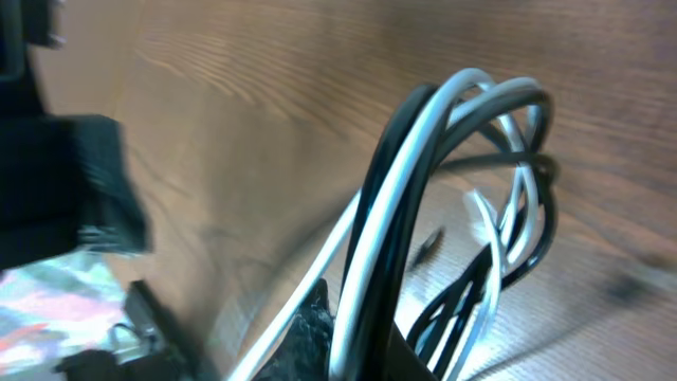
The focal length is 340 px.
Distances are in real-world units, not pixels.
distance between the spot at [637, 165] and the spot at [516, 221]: 3.4 inches
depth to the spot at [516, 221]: 10.5 inches
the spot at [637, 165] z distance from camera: 9.3 inches
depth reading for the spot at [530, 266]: 10.5 inches
